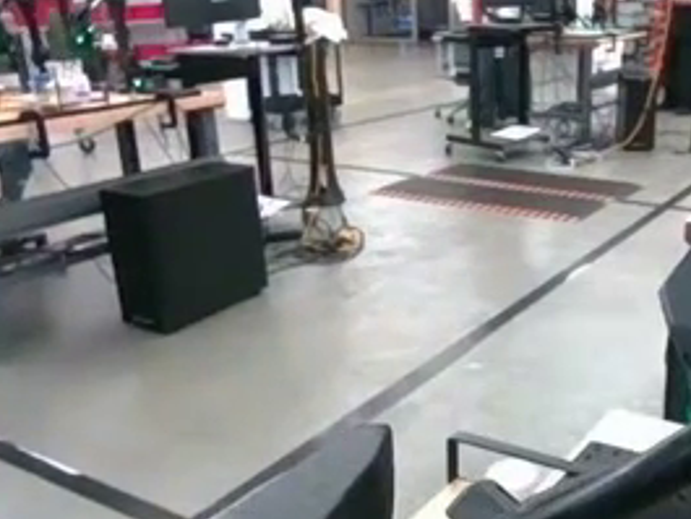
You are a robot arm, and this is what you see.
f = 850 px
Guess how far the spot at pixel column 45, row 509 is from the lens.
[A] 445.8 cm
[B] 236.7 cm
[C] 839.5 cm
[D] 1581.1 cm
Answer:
B
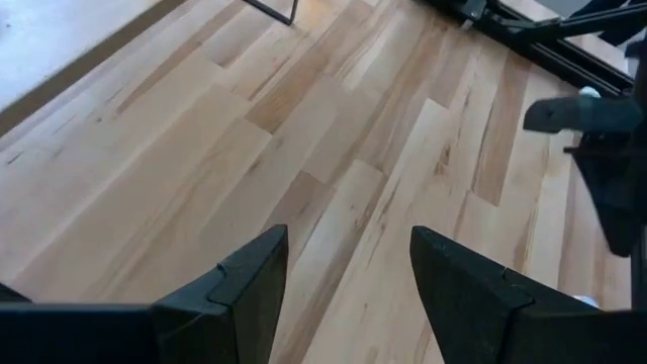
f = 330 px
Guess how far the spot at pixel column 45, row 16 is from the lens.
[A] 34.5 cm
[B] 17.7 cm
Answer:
B
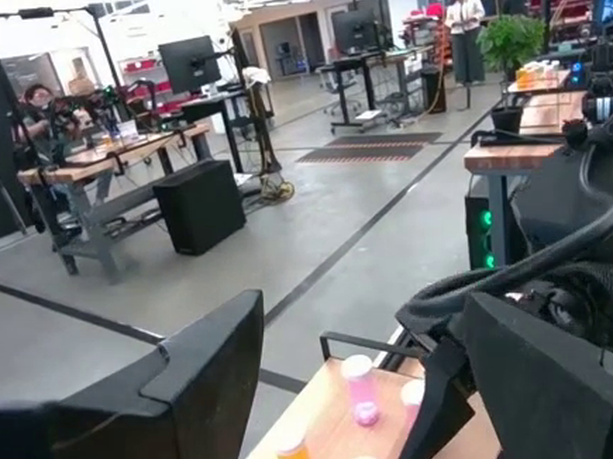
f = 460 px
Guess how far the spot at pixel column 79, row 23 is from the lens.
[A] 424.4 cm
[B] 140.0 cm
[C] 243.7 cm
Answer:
A
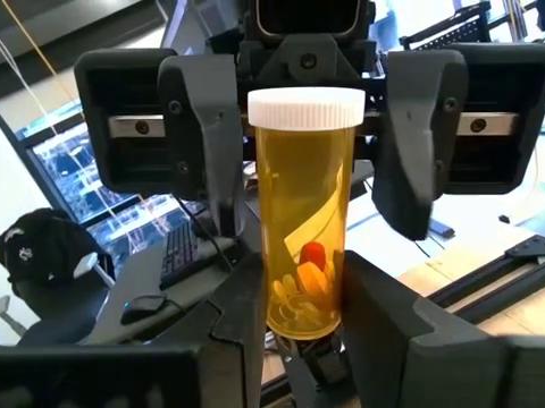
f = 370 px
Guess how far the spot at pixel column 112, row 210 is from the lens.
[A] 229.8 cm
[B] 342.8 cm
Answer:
B
